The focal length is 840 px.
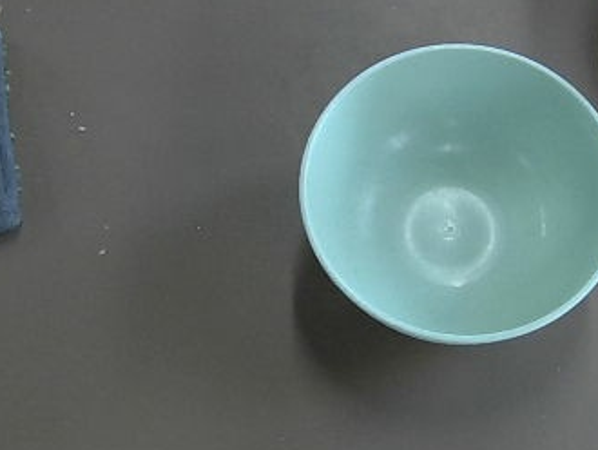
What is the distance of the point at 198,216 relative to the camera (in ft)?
1.34

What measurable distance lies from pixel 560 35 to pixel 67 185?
261 mm

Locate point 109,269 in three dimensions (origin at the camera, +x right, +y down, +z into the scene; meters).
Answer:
(-0.089, 0.021, 0.403)

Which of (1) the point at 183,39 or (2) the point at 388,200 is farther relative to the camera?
(1) the point at 183,39

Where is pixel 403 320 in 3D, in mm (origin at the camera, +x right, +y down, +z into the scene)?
(42, 38, 333)

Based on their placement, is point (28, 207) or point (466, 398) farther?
point (28, 207)

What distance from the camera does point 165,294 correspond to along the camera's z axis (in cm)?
39.6

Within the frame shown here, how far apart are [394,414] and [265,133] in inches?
6.01

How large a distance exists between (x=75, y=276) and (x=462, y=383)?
188mm

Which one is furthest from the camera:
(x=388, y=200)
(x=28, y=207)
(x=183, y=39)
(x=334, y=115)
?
(x=183, y=39)

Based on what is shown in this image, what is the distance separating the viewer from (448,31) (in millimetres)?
435

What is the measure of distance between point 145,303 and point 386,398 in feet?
0.39

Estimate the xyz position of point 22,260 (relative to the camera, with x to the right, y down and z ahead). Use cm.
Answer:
(-13.1, 1.7, 40.9)

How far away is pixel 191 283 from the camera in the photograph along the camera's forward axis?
0.40 meters

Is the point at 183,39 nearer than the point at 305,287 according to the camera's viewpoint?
No

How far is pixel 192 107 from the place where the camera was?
43.1 centimetres

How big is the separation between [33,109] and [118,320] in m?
0.12

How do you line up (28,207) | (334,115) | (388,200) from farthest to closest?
(28,207)
(388,200)
(334,115)

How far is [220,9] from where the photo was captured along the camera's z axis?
45.1 centimetres

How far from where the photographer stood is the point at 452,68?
0.37m

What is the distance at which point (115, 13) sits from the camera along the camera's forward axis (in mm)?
455

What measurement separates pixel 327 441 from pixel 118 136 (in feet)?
0.60

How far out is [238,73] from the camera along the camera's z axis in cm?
43.6
